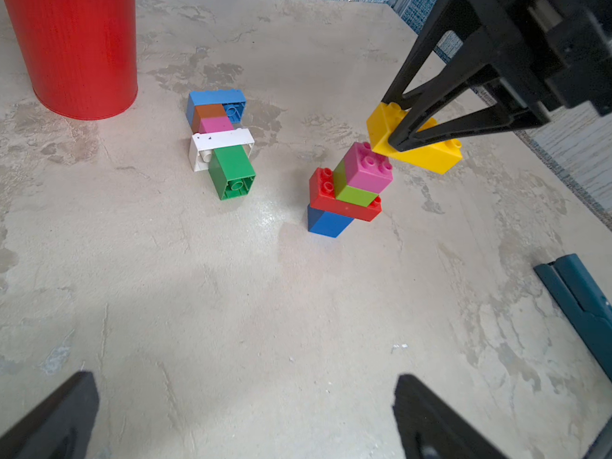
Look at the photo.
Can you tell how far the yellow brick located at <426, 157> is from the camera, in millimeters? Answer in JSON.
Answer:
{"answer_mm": 258}
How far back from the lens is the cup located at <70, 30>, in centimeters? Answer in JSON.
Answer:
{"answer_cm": 21.5}
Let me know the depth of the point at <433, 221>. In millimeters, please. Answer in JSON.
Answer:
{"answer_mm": 425}
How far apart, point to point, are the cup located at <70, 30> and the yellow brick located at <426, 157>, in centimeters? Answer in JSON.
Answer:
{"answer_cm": 30.1}
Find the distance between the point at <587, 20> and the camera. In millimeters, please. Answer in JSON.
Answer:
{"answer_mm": 154}
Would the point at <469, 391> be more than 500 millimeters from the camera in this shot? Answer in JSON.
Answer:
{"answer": false}
